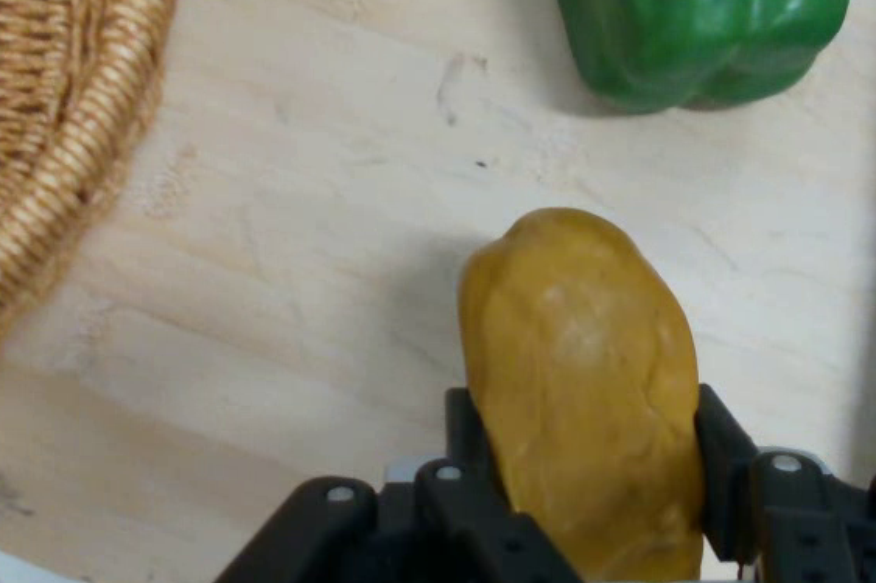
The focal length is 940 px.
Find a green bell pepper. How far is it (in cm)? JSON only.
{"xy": [699, 25], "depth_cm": 22.1}
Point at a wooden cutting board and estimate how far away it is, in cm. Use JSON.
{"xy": [287, 268], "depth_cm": 25.9}
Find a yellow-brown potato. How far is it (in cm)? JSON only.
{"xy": [584, 387], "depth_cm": 16.9}
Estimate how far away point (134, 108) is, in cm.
25.6
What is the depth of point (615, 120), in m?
0.265
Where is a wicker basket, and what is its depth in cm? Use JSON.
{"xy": [25, 131], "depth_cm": 25.1}
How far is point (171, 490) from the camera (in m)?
0.252
